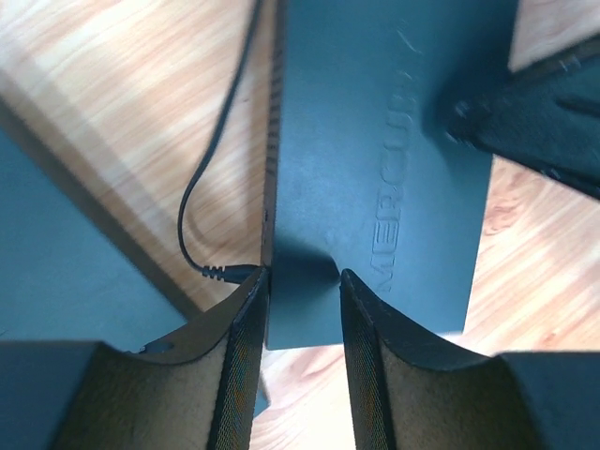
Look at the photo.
> Estimate depth: point (245, 171).
6.2 inches
> Estimate depth: point (298, 104).
5.2 inches
> Estimate depth: point (153, 21).
5.3 inches
